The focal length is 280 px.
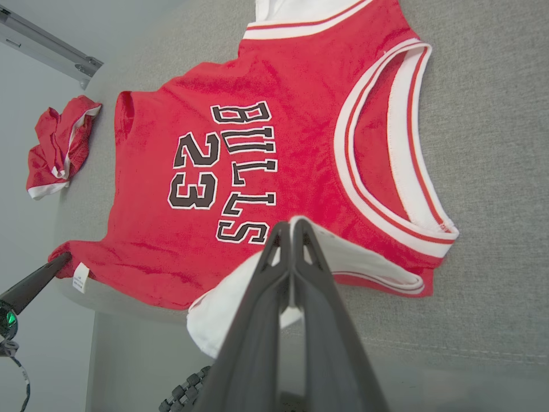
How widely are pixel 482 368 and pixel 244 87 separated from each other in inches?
12.77

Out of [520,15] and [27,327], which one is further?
[27,327]

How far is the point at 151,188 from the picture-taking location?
36.8 centimetres

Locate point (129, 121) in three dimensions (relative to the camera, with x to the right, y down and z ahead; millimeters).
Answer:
(-211, -123, 411)

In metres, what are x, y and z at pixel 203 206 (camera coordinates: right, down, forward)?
(-0.079, 0.001, 0.317)

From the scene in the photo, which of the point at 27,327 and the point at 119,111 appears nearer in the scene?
the point at 119,111

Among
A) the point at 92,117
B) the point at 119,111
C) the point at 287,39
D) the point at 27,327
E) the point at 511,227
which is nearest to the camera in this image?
the point at 511,227

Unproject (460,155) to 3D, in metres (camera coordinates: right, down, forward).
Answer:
(0.138, -0.037, 0.203)

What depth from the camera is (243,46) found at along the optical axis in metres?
0.312

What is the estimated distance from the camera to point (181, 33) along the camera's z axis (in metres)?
0.446

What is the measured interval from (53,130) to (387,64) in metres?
0.597

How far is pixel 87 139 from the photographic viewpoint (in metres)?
0.522

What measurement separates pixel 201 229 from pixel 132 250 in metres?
0.109

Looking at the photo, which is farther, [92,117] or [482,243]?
[92,117]

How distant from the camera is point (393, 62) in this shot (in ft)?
0.773

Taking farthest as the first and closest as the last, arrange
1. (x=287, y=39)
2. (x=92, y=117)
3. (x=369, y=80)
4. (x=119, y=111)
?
(x=92, y=117) → (x=119, y=111) → (x=287, y=39) → (x=369, y=80)

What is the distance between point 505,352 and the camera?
0.184 meters

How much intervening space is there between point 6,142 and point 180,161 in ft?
2.638

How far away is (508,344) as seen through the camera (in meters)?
0.183

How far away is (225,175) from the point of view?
0.307 m

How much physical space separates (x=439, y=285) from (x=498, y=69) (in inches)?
6.55

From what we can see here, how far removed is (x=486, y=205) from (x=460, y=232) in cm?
2.6

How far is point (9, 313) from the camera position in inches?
11.63
